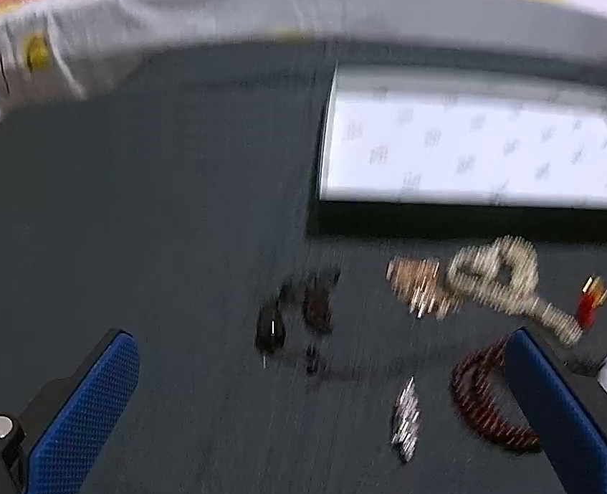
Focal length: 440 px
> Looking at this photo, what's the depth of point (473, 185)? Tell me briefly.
Depth: 34.7 cm.
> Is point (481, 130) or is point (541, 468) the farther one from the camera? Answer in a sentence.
Point (481, 130), it's more distant.
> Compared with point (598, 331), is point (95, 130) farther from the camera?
yes
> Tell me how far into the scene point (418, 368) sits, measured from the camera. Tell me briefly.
About 24.3 cm.
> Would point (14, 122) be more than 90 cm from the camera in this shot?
no
